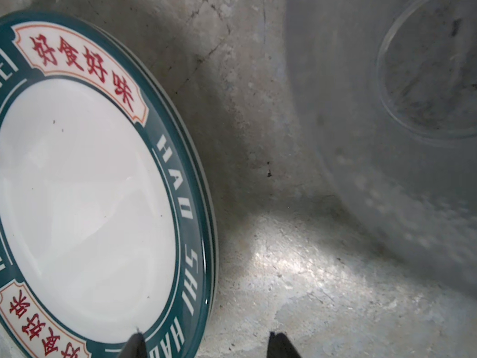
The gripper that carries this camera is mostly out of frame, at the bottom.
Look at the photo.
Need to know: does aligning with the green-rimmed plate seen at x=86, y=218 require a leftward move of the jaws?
Yes
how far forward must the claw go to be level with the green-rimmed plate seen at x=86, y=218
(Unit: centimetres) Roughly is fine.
8 cm forward.
